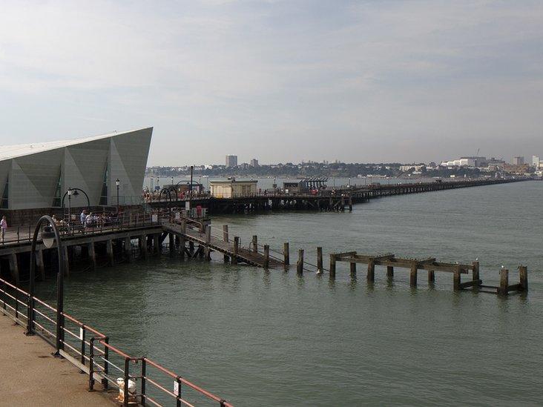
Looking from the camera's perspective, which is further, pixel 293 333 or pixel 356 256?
pixel 356 256

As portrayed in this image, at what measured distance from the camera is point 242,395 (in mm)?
18323

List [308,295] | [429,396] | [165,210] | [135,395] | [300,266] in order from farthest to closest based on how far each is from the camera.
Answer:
1. [165,210]
2. [300,266]
3. [308,295]
4. [429,396]
5. [135,395]

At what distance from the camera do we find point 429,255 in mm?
48643

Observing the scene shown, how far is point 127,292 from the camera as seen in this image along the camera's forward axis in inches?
1301

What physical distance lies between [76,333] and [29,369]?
30.9 feet

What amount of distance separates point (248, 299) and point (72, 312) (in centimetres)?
838

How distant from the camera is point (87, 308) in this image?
1133 inches

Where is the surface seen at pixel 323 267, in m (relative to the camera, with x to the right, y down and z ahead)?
(3.35, 4.15, 41.40)

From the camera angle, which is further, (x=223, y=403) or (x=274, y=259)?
(x=274, y=259)

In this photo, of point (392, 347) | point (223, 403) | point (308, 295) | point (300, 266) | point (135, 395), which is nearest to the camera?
point (223, 403)

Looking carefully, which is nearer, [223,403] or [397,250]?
[223,403]

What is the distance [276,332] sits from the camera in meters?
25.1

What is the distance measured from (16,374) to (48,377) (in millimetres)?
741

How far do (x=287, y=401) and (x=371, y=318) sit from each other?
35.3ft

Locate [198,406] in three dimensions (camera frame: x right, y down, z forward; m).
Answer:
(-1.97, 5.48, 17.21)

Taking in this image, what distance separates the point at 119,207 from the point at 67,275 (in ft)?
49.1

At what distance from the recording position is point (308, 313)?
28.7 metres

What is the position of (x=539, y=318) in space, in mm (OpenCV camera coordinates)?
(11855, 5084, 28035)

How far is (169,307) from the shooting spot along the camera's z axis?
2954 cm

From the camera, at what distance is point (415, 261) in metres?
34.2

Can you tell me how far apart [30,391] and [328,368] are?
33.9 feet

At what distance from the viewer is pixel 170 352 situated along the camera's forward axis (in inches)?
871
